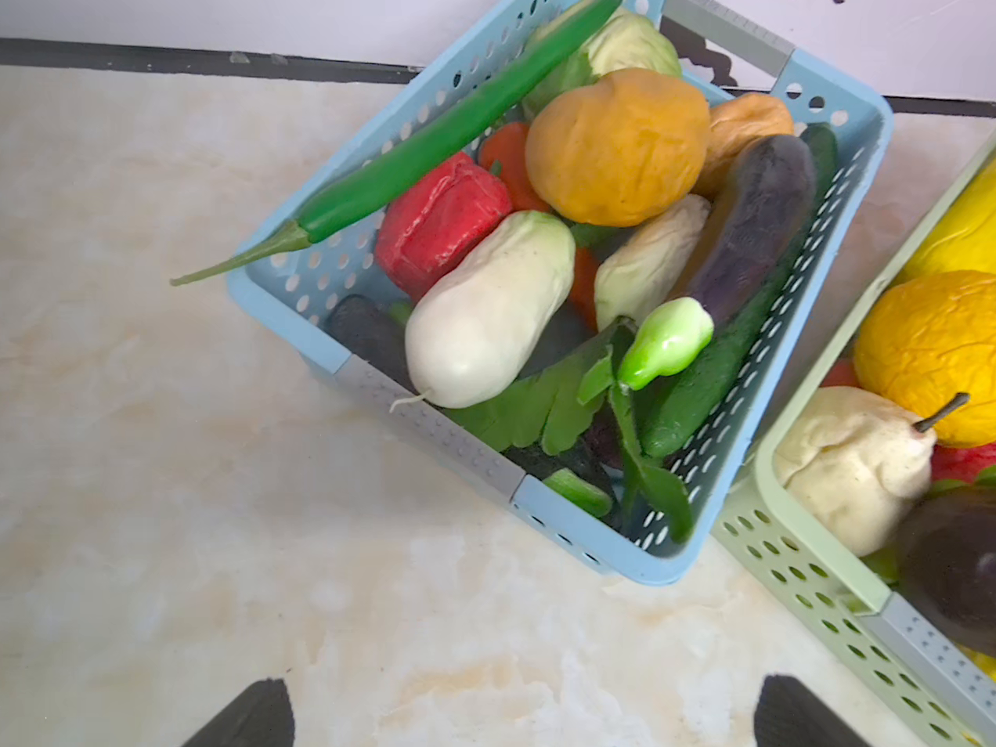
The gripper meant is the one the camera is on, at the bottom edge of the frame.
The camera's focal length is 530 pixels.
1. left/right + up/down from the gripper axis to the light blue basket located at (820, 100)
Right 7.1 inches; up 4.0 inches.
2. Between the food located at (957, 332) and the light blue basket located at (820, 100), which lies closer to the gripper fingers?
The food.
